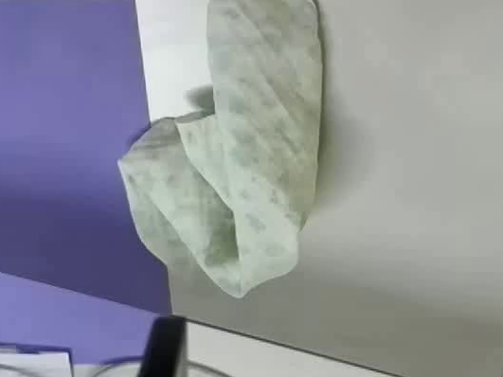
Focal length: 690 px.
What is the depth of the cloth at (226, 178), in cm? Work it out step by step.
Real size ≈ 21.6 cm
Edges: (173, 274), (318, 14)
Size in the image = √((318 - 173)² + (274 - 14)²) = 298 px
Distance from the camera = focal length · real size / size in the image = 690 · 21.6 / 298 = 50.0 cm
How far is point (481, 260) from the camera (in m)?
0.570
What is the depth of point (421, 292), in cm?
59.0
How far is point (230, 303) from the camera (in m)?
0.598
